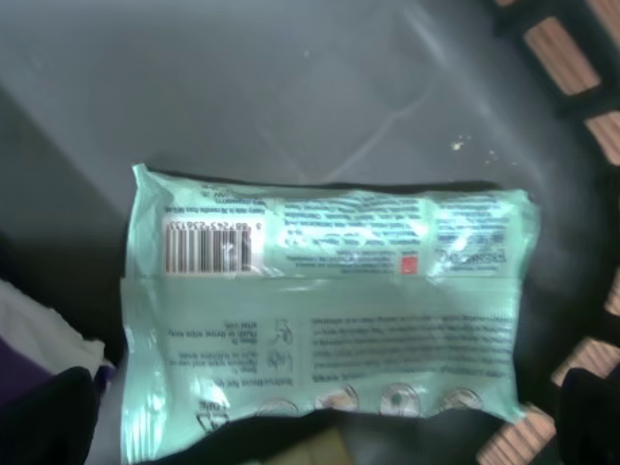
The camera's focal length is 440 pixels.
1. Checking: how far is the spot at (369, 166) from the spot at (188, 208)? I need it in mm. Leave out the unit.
66
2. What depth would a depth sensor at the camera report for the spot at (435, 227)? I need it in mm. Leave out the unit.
149
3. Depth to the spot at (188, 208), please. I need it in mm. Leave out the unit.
142
